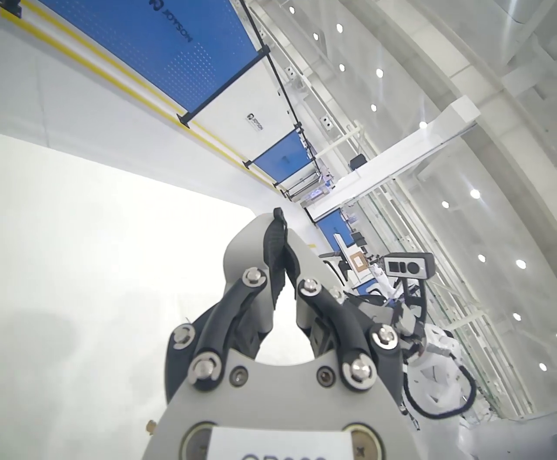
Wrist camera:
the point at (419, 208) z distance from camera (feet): 16.8
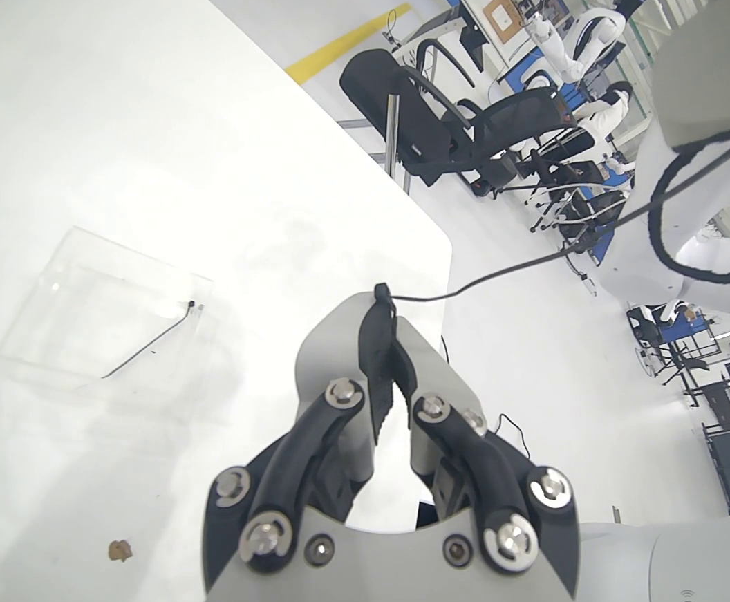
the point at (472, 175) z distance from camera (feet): 8.8
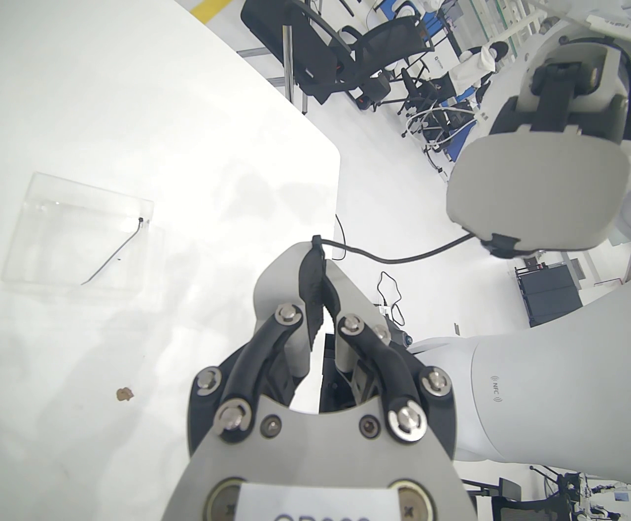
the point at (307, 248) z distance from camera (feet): 0.4
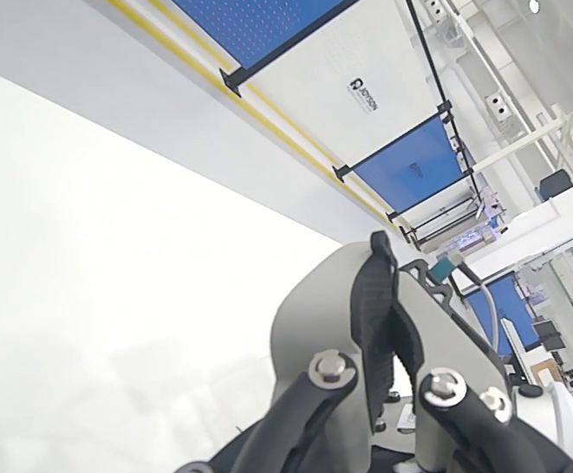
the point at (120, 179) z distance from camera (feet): 1.2
